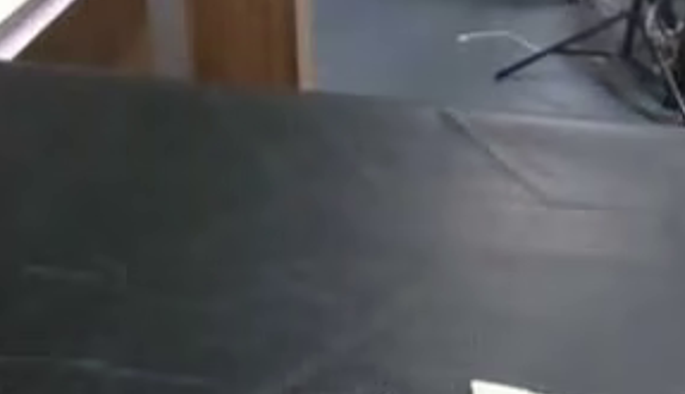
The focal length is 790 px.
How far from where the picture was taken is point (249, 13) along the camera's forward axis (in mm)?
896

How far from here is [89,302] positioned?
0.851ft

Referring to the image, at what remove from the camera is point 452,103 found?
2.130m

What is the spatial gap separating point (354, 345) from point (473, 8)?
2.622 m

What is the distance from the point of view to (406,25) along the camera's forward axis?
2578mm

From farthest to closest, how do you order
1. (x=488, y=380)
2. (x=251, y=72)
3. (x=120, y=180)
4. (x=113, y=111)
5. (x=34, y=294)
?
(x=251, y=72) > (x=113, y=111) > (x=120, y=180) > (x=34, y=294) > (x=488, y=380)

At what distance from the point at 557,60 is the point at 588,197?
215.5 cm

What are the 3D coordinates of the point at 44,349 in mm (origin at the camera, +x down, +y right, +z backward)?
(44, -83, -243)

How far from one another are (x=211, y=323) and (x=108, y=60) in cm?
79.9

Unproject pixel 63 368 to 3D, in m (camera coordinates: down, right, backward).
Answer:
(0.048, -0.076, -0.236)

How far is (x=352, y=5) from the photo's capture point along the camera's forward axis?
8.838 ft

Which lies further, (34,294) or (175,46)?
(175,46)

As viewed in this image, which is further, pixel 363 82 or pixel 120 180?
pixel 363 82

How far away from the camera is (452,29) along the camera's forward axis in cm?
255.8

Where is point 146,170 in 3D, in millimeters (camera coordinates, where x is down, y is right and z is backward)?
(-10, -72, -320)

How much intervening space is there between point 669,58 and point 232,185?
6.985 feet

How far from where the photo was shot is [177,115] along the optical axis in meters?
0.356

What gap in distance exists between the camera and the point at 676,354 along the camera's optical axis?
0.238 meters

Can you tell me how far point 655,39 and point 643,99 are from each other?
6.84 inches

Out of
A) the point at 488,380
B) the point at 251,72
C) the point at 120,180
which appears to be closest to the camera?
the point at 488,380

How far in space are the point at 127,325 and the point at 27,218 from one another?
6.8 centimetres

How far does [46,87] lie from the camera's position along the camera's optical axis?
37.0cm

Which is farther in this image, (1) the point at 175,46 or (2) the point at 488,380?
(1) the point at 175,46
